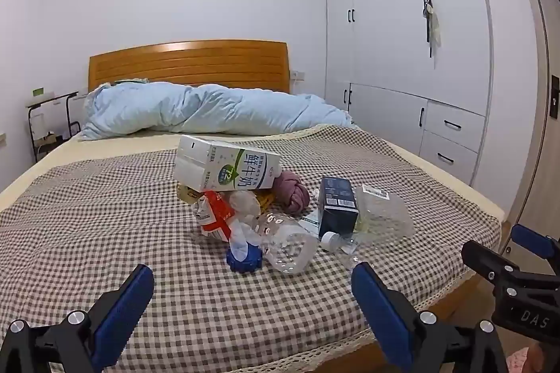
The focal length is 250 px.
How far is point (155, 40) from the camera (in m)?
1.614
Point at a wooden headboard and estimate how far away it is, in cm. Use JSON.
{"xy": [188, 65], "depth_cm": 172.7}
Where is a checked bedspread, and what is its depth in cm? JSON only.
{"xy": [75, 233], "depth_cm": 41.4}
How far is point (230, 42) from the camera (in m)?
1.726
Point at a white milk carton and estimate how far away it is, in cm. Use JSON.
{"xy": [226, 169], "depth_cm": 37.7}
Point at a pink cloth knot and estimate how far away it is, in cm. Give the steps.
Position in the image: (292, 191)
Opposite edges: (278, 176), (304, 210)
Span in the image = √((304 − 278)² + (210 − 176)²) = 43 px
Physical span ≈ 8.8 cm
Distance = focal length × physical span ÷ span in the image = 250 × 8.8 ÷ 43 = 51.2 cm
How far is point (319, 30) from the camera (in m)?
1.843
